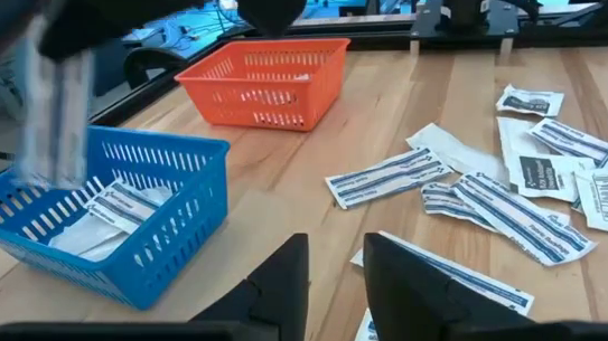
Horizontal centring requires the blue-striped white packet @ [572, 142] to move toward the left.
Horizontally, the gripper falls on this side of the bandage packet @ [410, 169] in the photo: left
